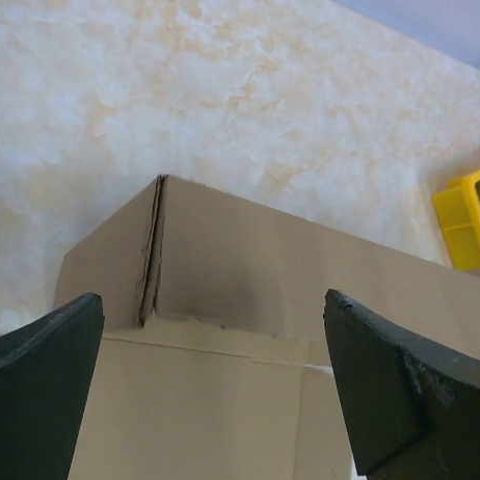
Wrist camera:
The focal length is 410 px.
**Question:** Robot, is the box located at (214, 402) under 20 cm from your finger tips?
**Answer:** Nope

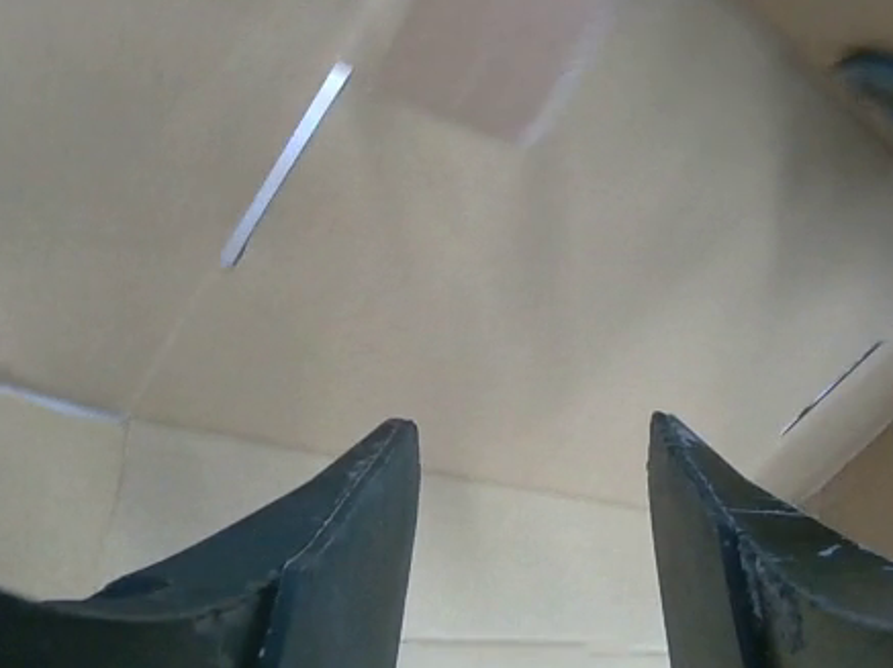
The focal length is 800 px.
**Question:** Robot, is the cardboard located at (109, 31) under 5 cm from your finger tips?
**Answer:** Nope

